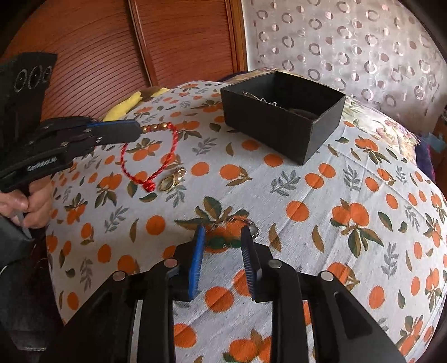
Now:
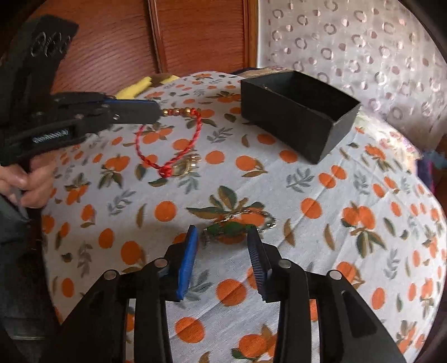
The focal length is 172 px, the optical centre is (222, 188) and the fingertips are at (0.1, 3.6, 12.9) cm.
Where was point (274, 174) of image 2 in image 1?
[258, 180]
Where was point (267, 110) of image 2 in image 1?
[248, 116]
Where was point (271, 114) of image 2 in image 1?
[252, 120]
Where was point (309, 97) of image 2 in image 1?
[292, 97]
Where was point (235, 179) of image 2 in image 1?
[219, 188]
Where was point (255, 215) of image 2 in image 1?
[239, 223]
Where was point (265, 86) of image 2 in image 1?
[245, 92]
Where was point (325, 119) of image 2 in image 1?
[306, 119]
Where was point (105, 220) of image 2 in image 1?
[103, 236]
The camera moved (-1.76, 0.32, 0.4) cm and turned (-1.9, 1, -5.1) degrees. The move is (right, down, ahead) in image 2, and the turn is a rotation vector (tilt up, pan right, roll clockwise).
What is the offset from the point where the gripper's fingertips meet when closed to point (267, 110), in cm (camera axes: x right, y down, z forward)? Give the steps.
Same point in image 1: (248, 116)
Lens distortion: too large to triangulate
Estimated depth ≈ 18.1 cm
Right of the camera ≈ 5.2 cm
Down from the camera ≈ -9.0 cm
Offset = (right, down, depth) − fingertips = (5.2, -9.0, 18.1) − (0.1, 3.6, 12.9) = (5.1, -12.6, 5.2) cm
Would the fingertips close on that exact spot? no
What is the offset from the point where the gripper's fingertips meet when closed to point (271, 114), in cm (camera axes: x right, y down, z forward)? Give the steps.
Same point in image 1: (252, 120)
Lens distortion: too large to triangulate
Estimated depth ≈ 18.1 cm
Right of the camera ≈ 5.6 cm
Down from the camera ≈ -8.5 cm
Offset = (right, down, depth) − fingertips = (5.6, -8.5, 18.1) − (0.1, 3.6, 12.9) = (5.5, -12.1, 5.2) cm
Would the fingertips close on that exact spot? no
